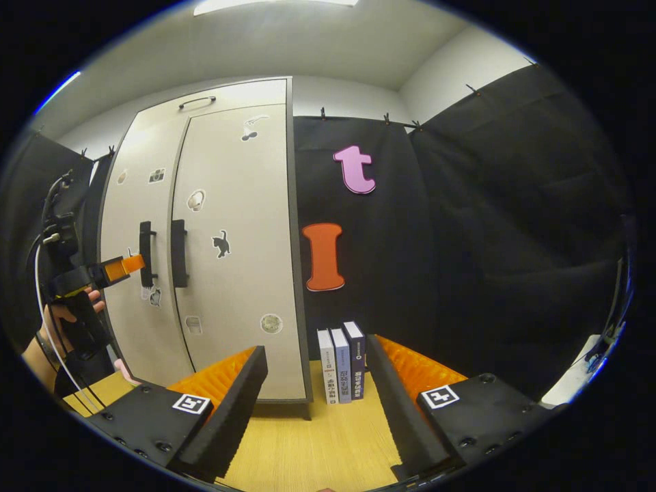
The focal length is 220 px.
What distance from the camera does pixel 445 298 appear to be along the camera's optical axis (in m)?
0.901

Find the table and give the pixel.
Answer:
[309, 451]

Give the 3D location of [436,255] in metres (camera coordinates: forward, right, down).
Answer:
(0.990, 0.540, 0.052)

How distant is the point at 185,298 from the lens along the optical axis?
34.1 centimetres

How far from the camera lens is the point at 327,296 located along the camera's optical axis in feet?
2.945

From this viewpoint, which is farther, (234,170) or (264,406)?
(264,406)

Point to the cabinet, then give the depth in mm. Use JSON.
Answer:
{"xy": [274, 102], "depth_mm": 428}

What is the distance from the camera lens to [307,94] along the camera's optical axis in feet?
4.836

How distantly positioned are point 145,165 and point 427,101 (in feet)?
7.047

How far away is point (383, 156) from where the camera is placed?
103.7 centimetres

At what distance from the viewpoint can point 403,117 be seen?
163.2 centimetres

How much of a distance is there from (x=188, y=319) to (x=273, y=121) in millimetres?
516

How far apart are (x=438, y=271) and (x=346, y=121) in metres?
1.026

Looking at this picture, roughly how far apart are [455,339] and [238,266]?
1.000 m

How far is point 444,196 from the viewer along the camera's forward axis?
945mm

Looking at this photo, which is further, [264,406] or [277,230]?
[264,406]

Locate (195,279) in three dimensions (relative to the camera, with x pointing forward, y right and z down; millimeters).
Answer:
(349, -246, 71)

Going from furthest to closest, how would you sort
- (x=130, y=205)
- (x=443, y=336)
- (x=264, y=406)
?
(x=443, y=336) > (x=264, y=406) > (x=130, y=205)

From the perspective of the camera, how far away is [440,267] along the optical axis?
3.113ft
